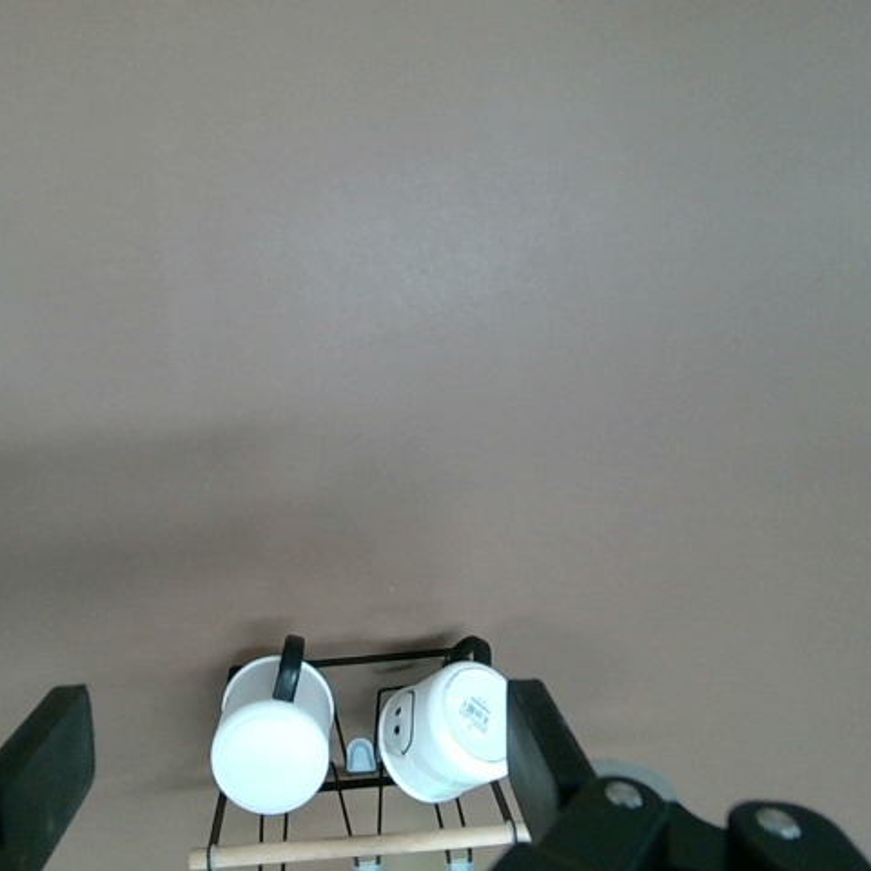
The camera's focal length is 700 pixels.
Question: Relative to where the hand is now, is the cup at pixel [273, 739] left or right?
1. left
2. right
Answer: 1. left

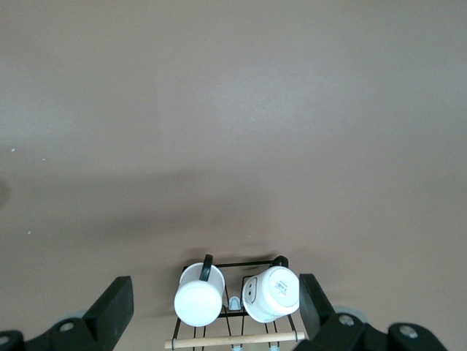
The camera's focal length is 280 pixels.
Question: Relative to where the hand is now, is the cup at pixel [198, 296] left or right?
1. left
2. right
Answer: 1. left

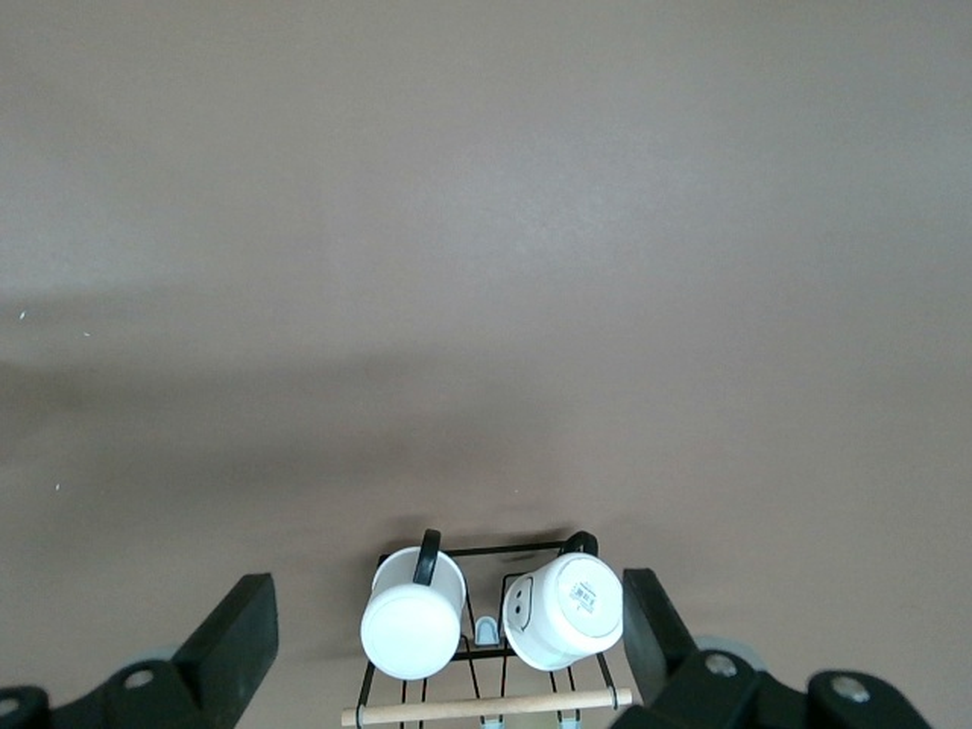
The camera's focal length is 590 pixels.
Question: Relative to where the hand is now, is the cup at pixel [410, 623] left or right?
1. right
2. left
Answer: 2. left

